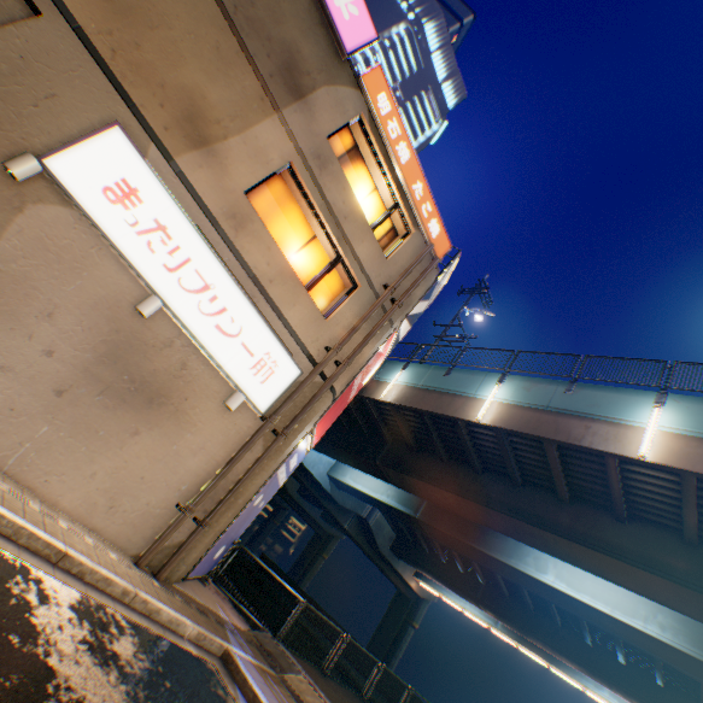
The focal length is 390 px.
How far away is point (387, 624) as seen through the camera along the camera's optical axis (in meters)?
38.8

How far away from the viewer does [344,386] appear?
11548 mm

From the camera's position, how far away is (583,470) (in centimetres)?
1265

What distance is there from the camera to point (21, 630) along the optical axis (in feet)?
12.6

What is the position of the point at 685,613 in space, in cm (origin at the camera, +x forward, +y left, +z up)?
(1164, -1022, -801)

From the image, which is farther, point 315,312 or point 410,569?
point 410,569

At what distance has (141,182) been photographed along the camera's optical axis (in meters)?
7.21

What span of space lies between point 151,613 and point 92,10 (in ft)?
33.9

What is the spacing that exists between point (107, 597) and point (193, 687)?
1839mm

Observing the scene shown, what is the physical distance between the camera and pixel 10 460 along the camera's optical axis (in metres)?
6.43

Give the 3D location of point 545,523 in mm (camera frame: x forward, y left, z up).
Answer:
(13684, -6955, -6176)

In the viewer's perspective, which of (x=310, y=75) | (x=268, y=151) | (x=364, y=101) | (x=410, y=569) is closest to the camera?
(x=268, y=151)

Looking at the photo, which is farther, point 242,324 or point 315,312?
point 315,312

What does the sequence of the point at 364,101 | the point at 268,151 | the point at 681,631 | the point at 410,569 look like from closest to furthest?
1. the point at 268,151
2. the point at 364,101
3. the point at 681,631
4. the point at 410,569

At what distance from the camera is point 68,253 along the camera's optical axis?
6.75 metres

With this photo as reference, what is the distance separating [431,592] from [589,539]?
32274 millimetres

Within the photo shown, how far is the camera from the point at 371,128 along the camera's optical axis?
11113 mm

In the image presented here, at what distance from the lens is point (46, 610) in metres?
4.42

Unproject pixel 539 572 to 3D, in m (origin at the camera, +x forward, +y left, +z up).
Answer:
(17.40, -8.58, -10.06)

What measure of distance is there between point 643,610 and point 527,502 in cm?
629

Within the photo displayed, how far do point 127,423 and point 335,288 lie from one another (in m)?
6.38

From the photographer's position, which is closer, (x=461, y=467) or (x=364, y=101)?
(x=364, y=101)

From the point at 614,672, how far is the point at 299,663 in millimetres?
22650
